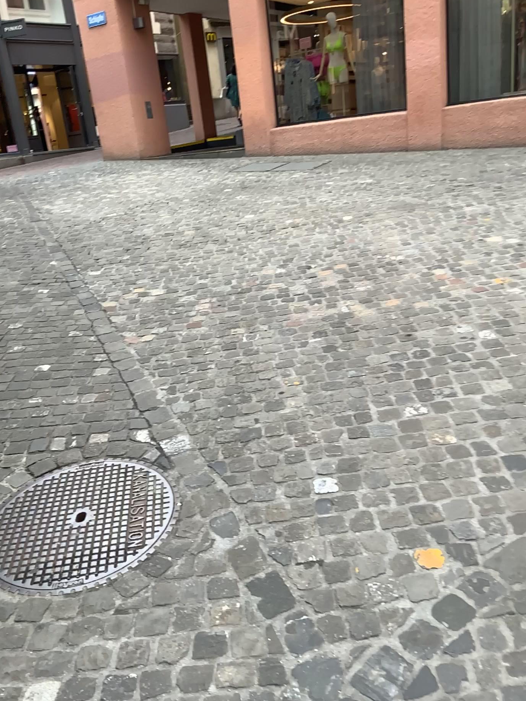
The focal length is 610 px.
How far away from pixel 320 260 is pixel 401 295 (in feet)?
3.14

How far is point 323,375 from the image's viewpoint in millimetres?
3004

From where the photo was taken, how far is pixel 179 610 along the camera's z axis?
5.99 feet

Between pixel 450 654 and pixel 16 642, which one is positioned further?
pixel 16 642

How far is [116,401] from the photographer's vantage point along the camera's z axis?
9.91 feet

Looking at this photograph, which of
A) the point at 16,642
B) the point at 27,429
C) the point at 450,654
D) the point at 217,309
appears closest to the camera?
the point at 450,654

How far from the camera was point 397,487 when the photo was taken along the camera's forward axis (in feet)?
7.23

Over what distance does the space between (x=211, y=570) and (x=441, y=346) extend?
175 centimetres

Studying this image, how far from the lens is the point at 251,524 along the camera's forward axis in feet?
6.99

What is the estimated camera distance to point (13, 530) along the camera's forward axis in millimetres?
2218

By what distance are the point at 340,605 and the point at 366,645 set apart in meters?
0.15

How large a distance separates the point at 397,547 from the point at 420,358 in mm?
1293

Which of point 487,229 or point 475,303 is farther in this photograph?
point 487,229

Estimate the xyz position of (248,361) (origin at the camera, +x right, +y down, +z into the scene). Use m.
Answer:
(-0.08, 0.06, 3.25)

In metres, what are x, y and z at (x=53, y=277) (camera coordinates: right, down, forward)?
(-1.69, -0.59, 4.91)

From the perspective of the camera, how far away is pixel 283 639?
1.70 m

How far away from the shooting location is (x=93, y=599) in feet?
6.20

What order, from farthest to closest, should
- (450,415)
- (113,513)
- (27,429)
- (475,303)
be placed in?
(475,303) → (27,429) → (450,415) → (113,513)

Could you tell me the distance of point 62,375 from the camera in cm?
332

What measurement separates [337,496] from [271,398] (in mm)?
758

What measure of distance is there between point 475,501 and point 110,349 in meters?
2.27

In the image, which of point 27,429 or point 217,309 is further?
point 217,309

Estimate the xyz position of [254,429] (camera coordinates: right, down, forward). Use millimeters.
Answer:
(-37, 345, 2646)
